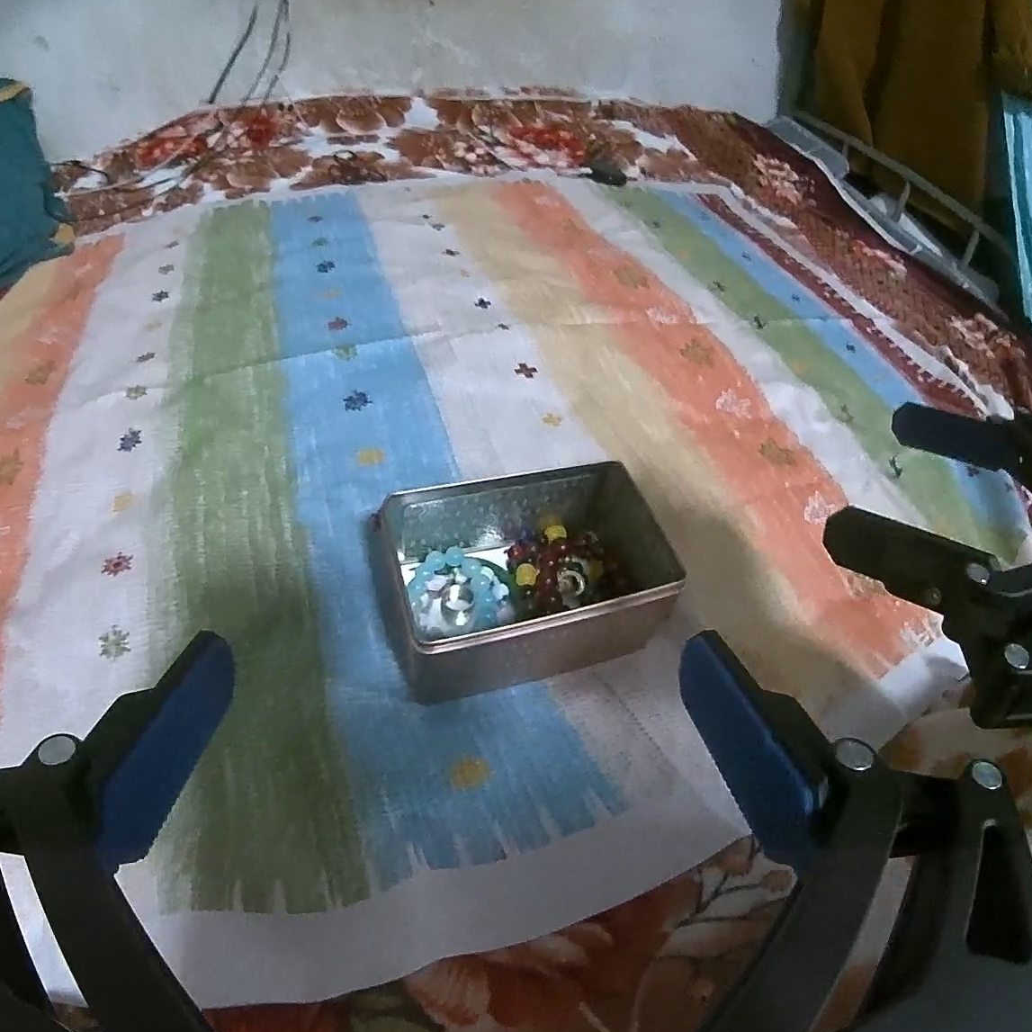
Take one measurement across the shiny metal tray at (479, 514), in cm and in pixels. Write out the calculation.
Actual size: about 11.1 cm
Opposite edges: (507, 477), (551, 675)
Size in the image = sqrt((551 - 507)^2 + (675 - 477)^2) = 203 px
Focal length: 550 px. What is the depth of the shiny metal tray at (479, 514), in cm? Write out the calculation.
Distance from the camera = focal length * actual size / size in the image = 550 * 11.1 / 203 = 30.1 cm
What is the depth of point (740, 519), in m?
0.368
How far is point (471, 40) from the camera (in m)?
0.824
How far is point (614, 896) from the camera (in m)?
0.179
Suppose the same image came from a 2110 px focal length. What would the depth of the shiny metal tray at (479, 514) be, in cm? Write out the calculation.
Distance from the camera = focal length * actual size / size in the image = 2110 * 11.1 / 203 = 115.4 cm
